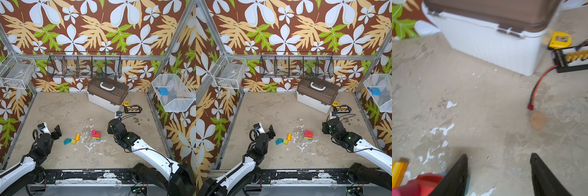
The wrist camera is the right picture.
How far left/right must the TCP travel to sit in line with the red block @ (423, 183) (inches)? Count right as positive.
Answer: -4.3
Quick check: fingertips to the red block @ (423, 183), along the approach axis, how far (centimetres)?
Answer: 3.1
